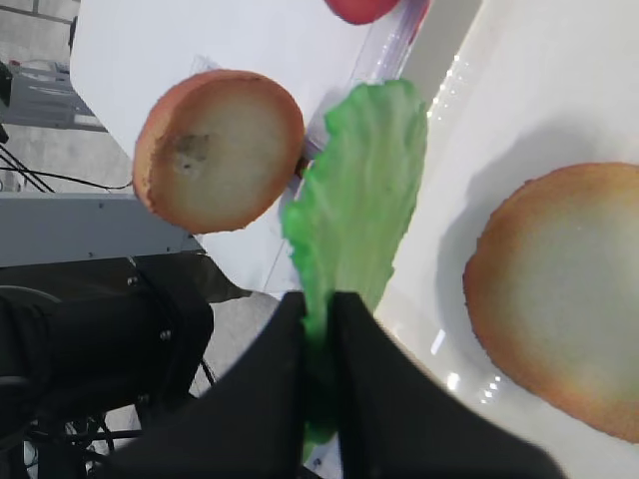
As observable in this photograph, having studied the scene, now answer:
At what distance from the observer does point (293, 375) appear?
0.266 ft

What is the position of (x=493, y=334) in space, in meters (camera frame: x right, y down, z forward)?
(0.069, 0.045, 0.198)

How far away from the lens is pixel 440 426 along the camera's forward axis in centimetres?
6.4

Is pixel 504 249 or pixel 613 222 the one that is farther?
pixel 504 249

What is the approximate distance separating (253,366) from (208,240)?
31.0 centimetres

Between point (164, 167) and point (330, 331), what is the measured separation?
156 millimetres

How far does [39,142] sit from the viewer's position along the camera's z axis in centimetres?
341.1

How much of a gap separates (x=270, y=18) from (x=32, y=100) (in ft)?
3.104

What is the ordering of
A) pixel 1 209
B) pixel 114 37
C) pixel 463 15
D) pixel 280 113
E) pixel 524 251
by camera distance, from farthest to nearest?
pixel 1 209, pixel 114 37, pixel 280 113, pixel 463 15, pixel 524 251

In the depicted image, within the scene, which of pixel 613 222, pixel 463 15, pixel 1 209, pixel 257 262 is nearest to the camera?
pixel 613 222

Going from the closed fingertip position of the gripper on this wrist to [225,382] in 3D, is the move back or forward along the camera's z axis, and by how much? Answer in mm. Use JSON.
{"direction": "back", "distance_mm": 44}

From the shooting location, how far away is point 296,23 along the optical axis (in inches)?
12.02

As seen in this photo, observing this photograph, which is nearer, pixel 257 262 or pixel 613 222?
pixel 613 222

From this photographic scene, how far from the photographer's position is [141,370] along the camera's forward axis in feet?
1.311

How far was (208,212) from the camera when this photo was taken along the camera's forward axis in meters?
0.266

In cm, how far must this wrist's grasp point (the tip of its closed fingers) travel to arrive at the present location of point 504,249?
10.3

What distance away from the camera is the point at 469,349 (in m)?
0.227

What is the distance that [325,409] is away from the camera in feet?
0.351

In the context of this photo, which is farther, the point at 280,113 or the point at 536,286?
the point at 280,113

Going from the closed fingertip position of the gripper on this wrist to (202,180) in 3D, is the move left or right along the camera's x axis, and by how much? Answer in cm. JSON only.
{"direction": "left", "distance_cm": 6.2}

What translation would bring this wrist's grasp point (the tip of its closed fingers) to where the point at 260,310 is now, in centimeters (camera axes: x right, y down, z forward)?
(-23.3, 29.9, 169.9)

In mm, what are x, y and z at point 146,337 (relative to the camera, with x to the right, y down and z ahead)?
(-142, 92, 394)

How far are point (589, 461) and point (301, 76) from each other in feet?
0.808

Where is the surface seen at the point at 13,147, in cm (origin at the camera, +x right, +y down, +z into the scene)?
(-236.7, -59.1, 376.7)

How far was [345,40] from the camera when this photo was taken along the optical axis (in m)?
0.278

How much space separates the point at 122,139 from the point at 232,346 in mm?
1597

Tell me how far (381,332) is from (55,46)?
342.7cm
